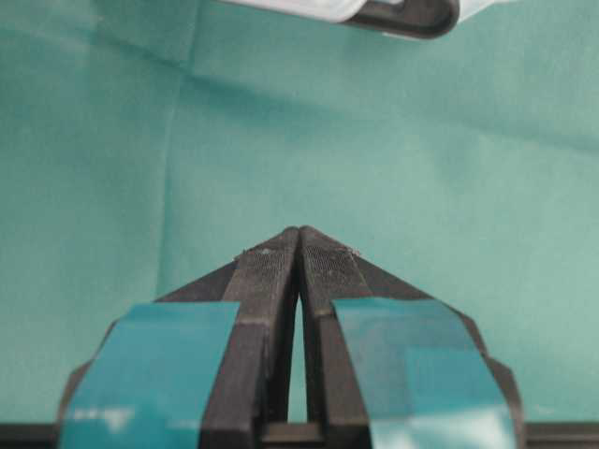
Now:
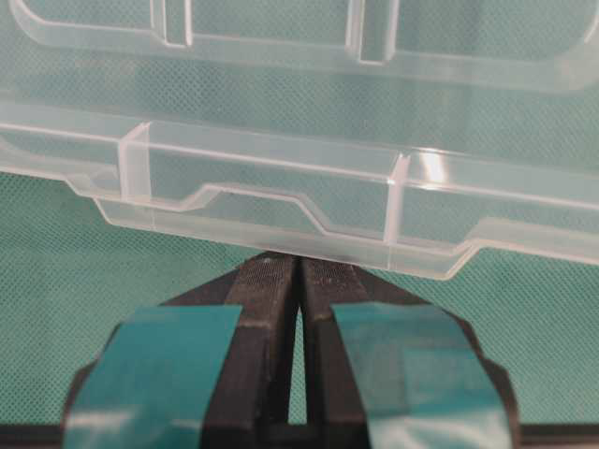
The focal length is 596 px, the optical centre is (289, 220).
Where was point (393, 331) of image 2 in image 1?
moved
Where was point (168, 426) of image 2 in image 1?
on the gripper
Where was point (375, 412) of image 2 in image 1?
on the gripper
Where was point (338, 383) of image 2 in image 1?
on the gripper
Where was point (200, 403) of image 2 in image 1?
on the gripper
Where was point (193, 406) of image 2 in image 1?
on the gripper
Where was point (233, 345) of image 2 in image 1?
on the gripper
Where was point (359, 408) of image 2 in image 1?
on the gripper
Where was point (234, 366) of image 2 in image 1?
on the gripper
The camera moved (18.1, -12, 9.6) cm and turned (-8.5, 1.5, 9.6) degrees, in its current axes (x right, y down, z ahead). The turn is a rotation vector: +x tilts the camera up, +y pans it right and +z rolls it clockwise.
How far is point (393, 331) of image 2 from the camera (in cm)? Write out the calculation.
Match in image 1: it moved, so can't triangulate
Estimated depth ≈ 8.1 cm
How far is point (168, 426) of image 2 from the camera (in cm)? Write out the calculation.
Match in image 1: it moves with the camera, so can't triangulate
Estimated depth ≈ 6.4 cm
